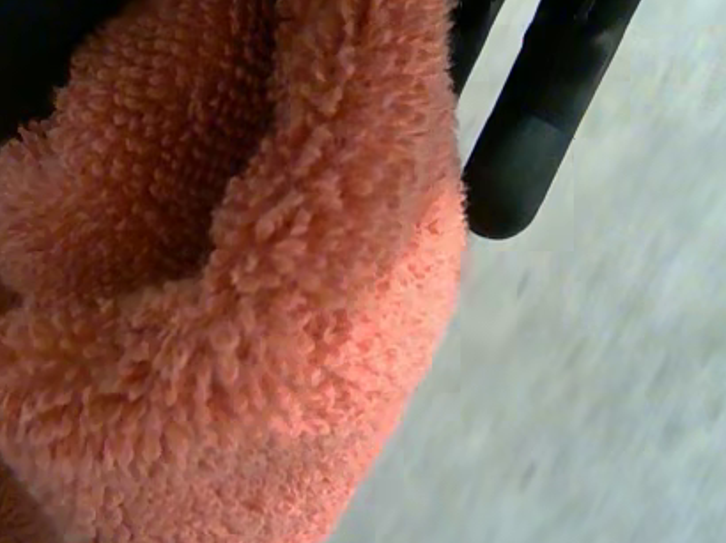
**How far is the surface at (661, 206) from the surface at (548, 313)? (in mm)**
127 mm.

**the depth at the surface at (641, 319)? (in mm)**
545 mm.

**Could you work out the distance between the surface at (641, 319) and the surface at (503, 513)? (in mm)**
175 mm.

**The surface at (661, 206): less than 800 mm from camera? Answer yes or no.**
Yes.

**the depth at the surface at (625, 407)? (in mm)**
534 mm.

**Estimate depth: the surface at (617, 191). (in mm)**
553 mm.

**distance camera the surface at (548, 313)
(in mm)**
531 mm.

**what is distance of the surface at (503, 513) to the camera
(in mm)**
509 mm.

